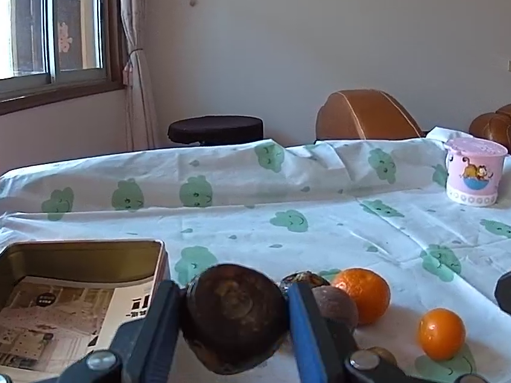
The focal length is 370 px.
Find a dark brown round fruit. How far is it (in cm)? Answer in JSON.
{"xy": [235, 322], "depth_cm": 10.8}
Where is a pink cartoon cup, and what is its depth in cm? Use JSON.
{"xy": [473, 161], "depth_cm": 43.3}
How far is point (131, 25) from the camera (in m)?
2.13
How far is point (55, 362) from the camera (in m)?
0.21
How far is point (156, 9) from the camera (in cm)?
240.6
